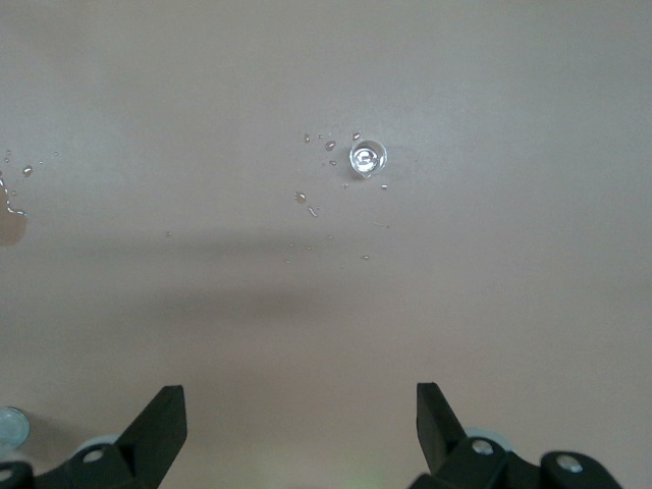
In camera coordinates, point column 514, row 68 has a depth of 57 cm.
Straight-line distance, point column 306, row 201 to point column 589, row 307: 48 cm.
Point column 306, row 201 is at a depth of 61 cm.
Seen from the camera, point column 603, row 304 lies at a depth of 62 cm.
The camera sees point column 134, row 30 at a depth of 57 cm.
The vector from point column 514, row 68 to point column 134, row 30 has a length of 56 cm.
